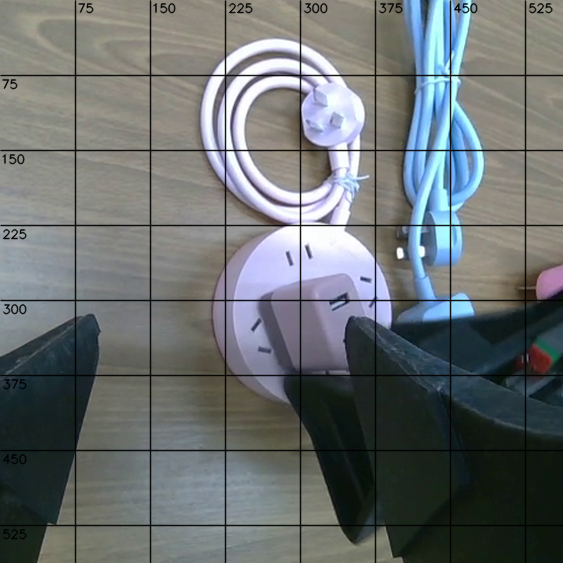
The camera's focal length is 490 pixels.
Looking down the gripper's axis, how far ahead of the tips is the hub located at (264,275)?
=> around 75 millimetres
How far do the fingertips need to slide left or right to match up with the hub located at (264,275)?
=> right 18 millimetres
